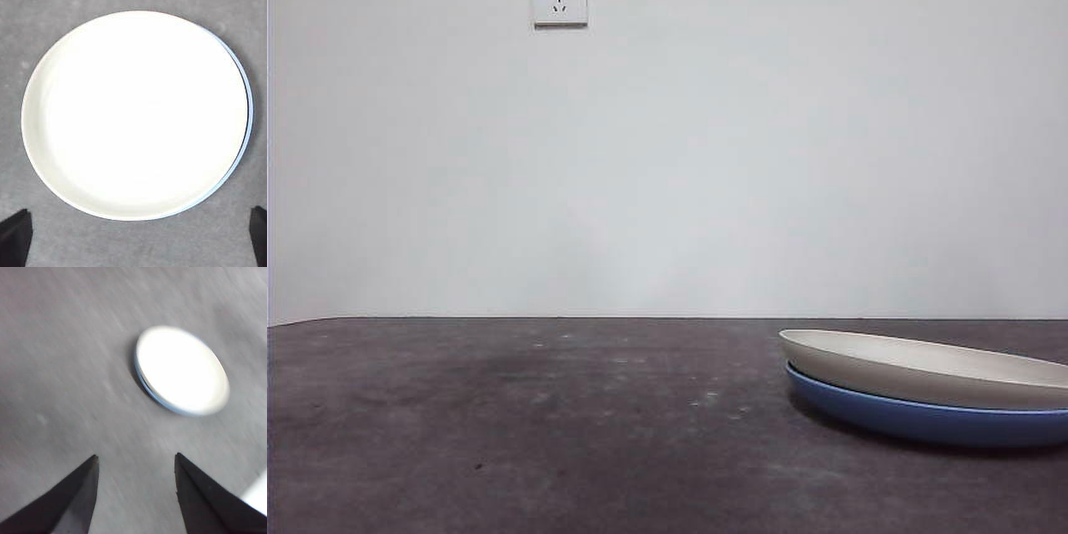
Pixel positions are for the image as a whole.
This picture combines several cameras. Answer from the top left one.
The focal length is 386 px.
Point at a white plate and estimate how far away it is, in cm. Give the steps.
Pixel: (134, 114)
Edge pixels: (21, 115), (252, 115)
Apparent size = 252 - 21 = 231 px
Actual size ≈ 22.3 cm
Depth = focal length * actual size / apparent size = 386 * 22.3 / 231 = 37.3 cm
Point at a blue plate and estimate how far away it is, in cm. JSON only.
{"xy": [249, 116], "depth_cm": 33.7}
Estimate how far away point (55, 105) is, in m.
0.39
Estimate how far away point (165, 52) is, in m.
0.39
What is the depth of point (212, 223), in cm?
33.5
